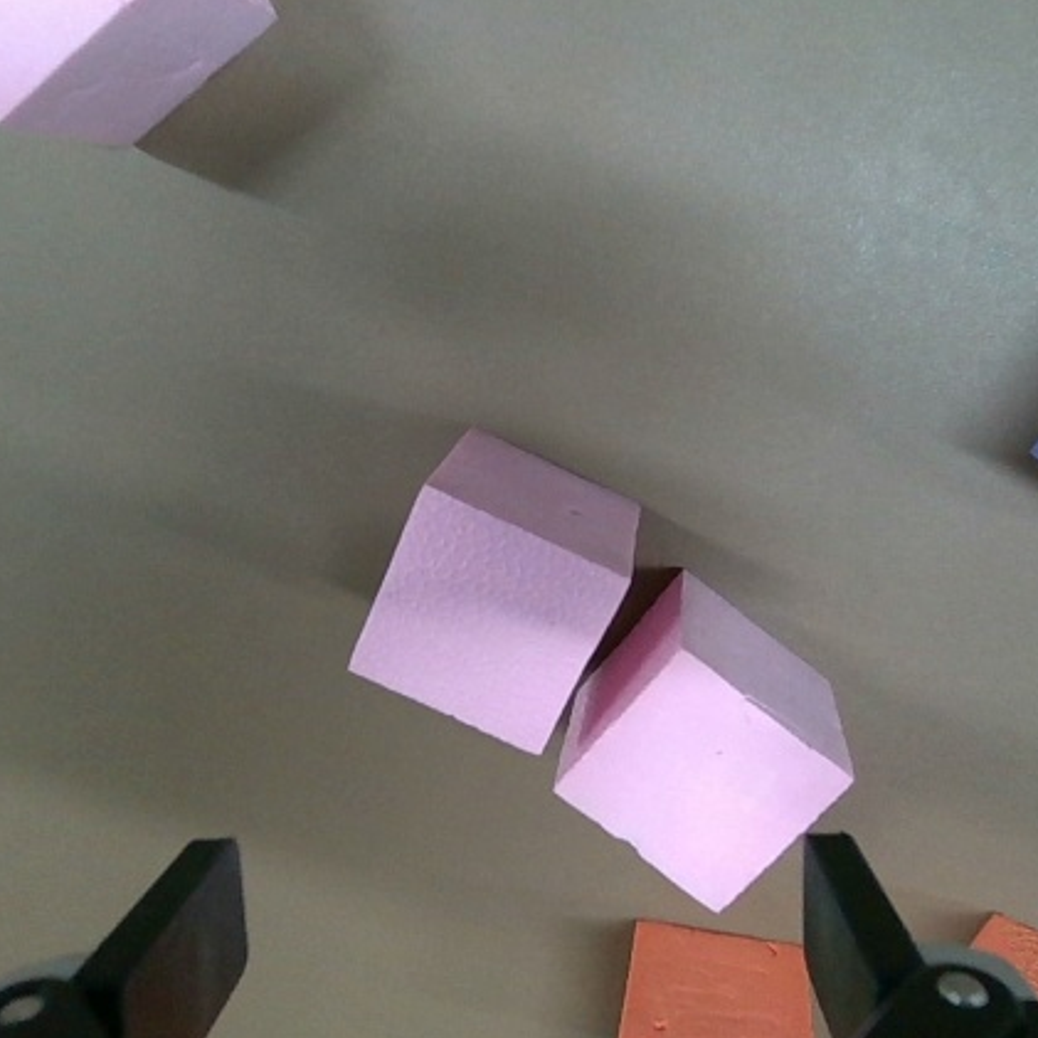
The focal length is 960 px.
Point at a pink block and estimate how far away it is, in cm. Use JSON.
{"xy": [706, 755], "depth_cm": 26.0}
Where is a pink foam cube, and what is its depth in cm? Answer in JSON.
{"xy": [509, 578], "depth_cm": 24.9}
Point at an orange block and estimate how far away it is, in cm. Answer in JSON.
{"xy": [716, 1017], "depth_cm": 30.9}
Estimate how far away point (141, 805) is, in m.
0.364
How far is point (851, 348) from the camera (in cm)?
28.2
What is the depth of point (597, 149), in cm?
27.6
